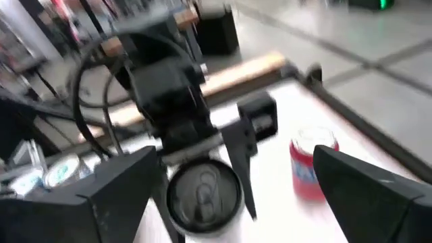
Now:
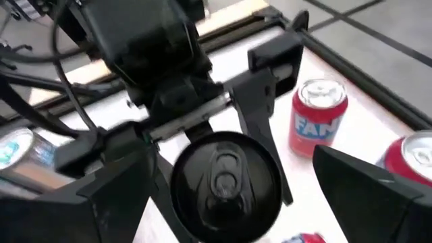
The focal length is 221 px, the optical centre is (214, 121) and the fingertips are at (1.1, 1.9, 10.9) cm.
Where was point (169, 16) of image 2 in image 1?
[178, 82]
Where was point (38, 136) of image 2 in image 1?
[83, 162]
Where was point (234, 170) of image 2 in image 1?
[210, 182]
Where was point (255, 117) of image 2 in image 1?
[236, 152]
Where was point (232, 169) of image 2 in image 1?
[209, 182]
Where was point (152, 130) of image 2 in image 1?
[164, 156]
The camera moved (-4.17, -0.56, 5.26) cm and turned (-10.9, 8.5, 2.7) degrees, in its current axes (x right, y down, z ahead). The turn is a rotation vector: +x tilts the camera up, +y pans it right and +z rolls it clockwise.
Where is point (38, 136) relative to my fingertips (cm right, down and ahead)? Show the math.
In image 1: (83, 162)
Lens distortion: small
Corrected for the turn = (83, 162) rotated by (10.9, -8.5, -2.7) degrees = (39, 129)
Disparity in y = 129 − 136 = -7 px, too small to triangulate
Estimated depth ≈ 24.7 cm
Right of the camera ≈ -20.0 cm
Down from the camera ≈ 1.7 cm
From the fingertips = (right, down, depth) − fingertips = (-20.0, 1.7, 24.7) − (1.1, 1.9, 10.9) = (-21.1, -0.2, 13.8) cm
Between the fingers? no
